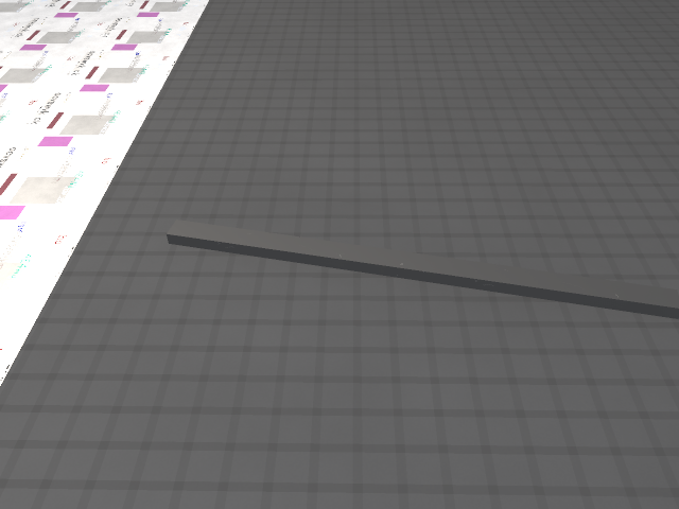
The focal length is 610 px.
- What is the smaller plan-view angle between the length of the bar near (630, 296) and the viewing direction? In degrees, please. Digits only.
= 76
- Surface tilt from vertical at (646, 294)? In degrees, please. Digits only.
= 90
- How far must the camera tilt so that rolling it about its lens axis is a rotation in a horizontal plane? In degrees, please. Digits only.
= 49
